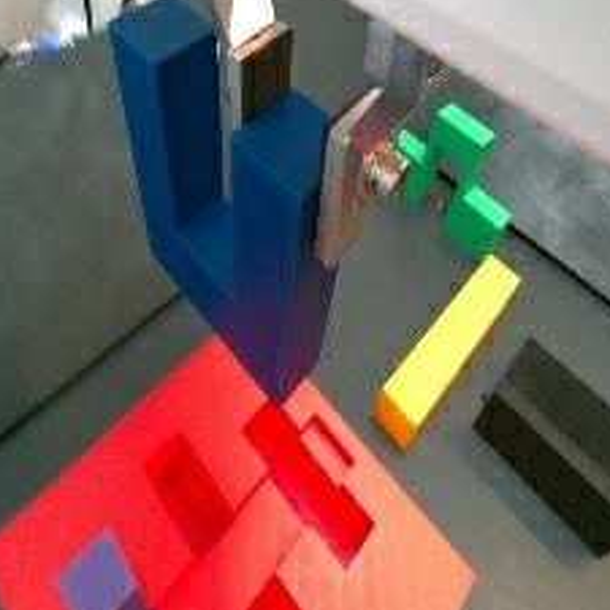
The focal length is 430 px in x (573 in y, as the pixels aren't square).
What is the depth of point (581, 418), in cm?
38.8
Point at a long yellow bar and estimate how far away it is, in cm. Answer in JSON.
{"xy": [410, 397], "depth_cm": 36.9}
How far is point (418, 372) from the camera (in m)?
0.383
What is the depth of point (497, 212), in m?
0.493
